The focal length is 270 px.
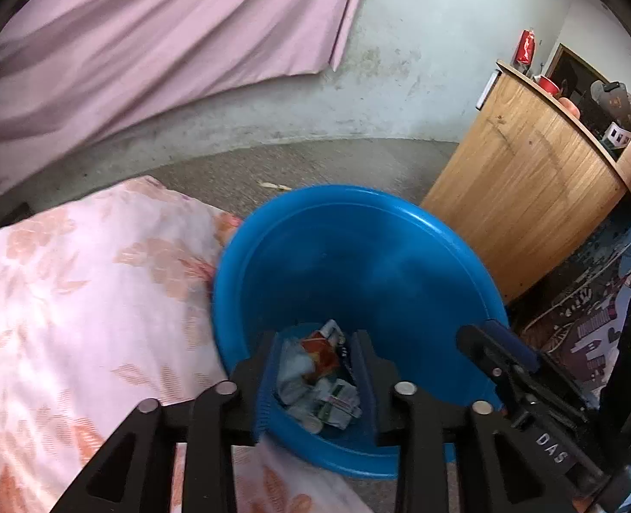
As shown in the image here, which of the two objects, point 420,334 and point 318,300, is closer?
point 420,334

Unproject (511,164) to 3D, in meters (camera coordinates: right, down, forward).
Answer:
(0.462, -0.225, 0.468)

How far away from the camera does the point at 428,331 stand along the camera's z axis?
29.2 cm

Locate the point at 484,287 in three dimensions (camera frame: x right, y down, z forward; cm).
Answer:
(17.6, 3.0, 23.3)

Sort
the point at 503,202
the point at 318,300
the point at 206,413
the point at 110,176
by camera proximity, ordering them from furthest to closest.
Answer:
the point at 110,176 > the point at 503,202 > the point at 318,300 > the point at 206,413

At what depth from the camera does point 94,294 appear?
0.126 meters

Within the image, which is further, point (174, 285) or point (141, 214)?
point (141, 214)

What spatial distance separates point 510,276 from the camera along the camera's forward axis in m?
0.564

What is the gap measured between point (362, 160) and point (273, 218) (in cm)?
116.6

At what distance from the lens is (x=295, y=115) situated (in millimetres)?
1073

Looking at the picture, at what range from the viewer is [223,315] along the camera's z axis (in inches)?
6.79

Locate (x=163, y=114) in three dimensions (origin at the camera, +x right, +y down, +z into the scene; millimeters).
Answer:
(-534, -514, 725)

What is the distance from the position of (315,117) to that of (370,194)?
104.8 centimetres

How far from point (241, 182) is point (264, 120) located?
31.5 centimetres

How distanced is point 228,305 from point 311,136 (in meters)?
1.229

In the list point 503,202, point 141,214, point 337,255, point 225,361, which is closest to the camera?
point 225,361

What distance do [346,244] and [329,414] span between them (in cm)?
25.6

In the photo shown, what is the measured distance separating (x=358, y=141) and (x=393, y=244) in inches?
50.14

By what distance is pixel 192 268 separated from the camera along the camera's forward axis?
0.184m

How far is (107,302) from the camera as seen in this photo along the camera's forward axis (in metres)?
0.127

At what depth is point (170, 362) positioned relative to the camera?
12.0cm

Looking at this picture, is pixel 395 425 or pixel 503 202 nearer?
pixel 395 425

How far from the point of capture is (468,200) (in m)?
0.604
